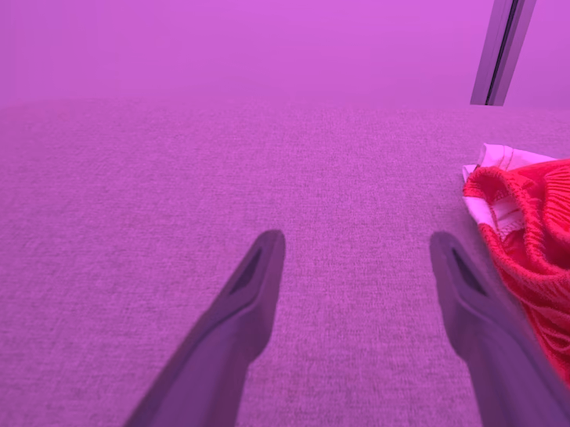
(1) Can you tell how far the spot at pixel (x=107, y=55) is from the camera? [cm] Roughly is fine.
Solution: 72 cm
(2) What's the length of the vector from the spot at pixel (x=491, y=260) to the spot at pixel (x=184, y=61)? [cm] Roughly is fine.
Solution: 65 cm
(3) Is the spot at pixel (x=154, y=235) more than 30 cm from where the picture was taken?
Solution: no
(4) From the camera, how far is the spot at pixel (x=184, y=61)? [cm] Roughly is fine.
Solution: 70 cm
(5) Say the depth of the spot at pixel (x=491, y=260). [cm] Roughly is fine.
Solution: 18 cm
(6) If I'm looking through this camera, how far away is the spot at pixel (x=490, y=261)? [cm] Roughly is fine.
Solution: 18 cm
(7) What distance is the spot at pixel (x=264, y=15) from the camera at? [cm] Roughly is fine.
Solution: 62 cm
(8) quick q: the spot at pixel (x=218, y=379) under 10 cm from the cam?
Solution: yes
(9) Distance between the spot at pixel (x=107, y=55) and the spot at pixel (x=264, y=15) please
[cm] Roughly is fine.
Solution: 28 cm
